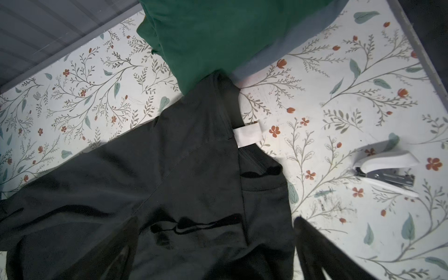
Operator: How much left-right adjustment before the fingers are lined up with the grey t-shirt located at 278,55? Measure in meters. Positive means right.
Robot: 0.10
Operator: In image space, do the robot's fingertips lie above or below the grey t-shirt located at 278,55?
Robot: below
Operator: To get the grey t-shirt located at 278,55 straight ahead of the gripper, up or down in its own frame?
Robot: up
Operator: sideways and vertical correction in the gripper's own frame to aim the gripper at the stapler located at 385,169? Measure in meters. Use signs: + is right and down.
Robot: 0.22, 0.04
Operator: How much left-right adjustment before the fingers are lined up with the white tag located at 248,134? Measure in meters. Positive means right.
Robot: 0.06
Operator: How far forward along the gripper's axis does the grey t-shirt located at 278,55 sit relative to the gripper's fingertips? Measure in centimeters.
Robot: 19
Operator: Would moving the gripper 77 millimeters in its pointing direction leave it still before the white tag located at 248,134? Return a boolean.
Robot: true
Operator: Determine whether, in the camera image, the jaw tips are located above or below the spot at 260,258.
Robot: above
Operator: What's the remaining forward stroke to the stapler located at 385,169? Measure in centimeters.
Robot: 10
